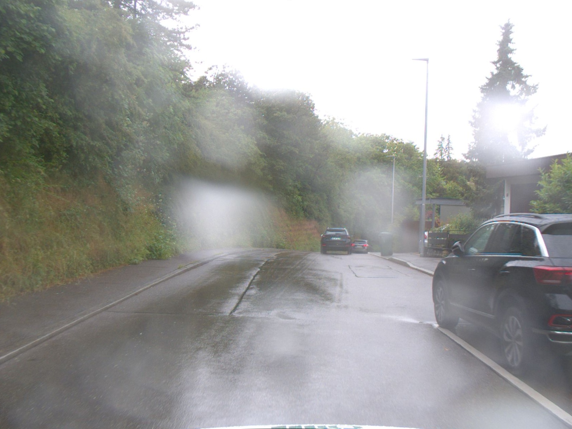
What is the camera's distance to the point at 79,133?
1301 cm

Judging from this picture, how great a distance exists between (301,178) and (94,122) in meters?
56.8

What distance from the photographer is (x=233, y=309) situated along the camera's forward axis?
9515 millimetres

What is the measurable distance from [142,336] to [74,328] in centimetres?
106

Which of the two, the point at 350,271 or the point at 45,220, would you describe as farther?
the point at 350,271

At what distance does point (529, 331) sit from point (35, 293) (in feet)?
26.1

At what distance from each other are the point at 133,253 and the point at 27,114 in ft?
22.0

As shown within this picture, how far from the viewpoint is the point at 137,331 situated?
746cm

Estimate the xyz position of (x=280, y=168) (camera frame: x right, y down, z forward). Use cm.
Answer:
(-56, -428, 5595)

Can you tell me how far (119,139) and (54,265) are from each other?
460cm

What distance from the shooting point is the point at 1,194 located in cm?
1042

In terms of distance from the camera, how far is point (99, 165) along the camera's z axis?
13728mm

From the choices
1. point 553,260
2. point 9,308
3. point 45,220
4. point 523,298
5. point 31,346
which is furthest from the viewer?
point 45,220

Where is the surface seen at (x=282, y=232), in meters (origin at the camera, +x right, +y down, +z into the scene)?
(-0.29, 1.69, 56.82)

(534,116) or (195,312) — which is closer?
(195,312)

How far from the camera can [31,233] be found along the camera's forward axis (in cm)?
1094

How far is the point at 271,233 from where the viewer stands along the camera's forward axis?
166 feet

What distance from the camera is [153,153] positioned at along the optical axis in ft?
69.2

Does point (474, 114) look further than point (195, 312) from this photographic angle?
Yes

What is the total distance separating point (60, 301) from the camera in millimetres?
9300

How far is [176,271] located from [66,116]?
468cm

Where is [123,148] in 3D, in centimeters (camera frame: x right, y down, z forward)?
(-418, -162, 1487)

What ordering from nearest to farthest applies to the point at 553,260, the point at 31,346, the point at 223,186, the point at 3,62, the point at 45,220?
the point at 553,260 < the point at 31,346 < the point at 3,62 < the point at 45,220 < the point at 223,186
